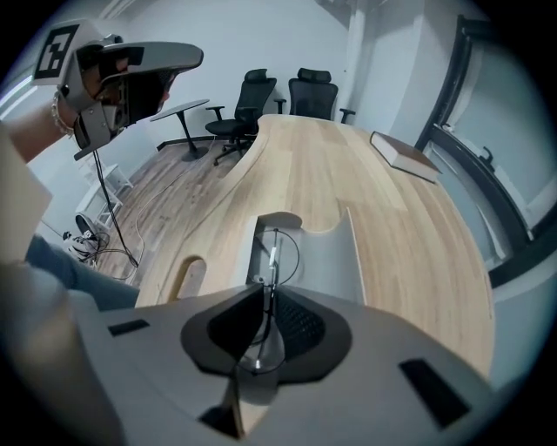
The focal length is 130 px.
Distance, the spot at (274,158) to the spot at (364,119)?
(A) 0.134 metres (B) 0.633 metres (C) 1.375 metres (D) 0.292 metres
C
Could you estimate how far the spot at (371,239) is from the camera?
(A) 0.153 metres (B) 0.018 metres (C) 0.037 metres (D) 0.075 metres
A
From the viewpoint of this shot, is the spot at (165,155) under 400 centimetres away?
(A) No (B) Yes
B
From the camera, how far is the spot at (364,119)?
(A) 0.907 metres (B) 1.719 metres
A
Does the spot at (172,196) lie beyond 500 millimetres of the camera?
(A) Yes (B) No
A
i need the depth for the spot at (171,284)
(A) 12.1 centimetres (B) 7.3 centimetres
A
